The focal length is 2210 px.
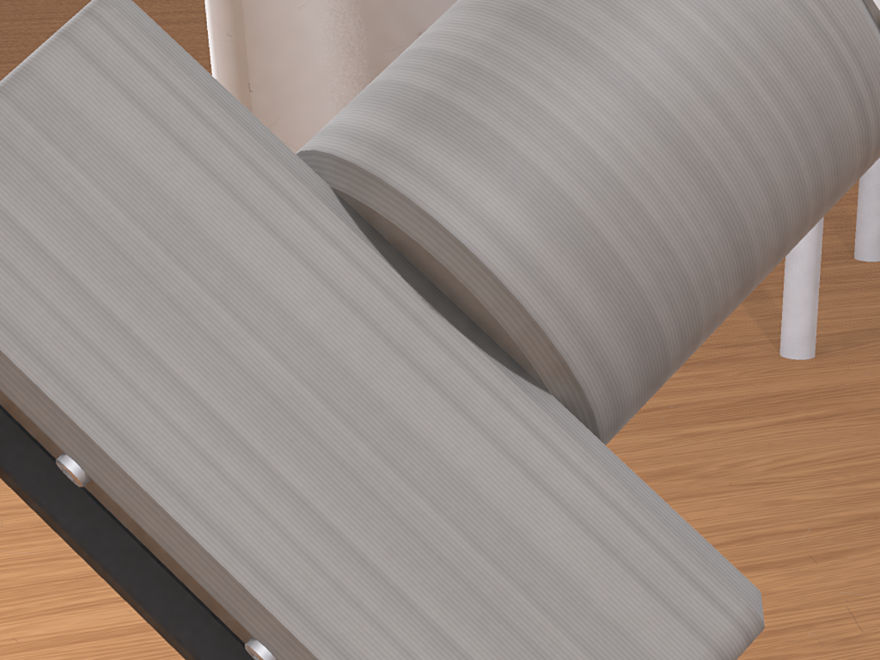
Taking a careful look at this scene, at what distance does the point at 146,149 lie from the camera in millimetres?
291

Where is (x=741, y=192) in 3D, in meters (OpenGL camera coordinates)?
(0.041, 0.019, -0.297)

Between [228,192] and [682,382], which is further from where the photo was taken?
[682,382]

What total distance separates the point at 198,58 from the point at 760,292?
1.604m

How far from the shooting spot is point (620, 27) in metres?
0.294

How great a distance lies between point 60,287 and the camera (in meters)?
0.284

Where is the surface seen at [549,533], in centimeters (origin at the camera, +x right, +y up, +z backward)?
(1.4, -2.6, -28.3)

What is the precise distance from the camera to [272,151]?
0.293 m

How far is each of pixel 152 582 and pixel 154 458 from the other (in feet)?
0.066

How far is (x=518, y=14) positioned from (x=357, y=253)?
4.0cm

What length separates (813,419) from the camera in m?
1.607

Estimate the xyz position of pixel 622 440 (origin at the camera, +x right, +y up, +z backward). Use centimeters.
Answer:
(12.8, -7.8, -155.1)

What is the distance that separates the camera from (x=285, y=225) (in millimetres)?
290

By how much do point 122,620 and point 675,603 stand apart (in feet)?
3.165

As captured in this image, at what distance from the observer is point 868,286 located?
6.609ft

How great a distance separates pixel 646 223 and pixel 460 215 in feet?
0.083

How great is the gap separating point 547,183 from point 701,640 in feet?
0.203

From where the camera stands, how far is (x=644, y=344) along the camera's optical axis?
11.63 inches

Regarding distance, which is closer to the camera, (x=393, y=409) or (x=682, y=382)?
(x=393, y=409)

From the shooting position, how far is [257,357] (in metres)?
0.285
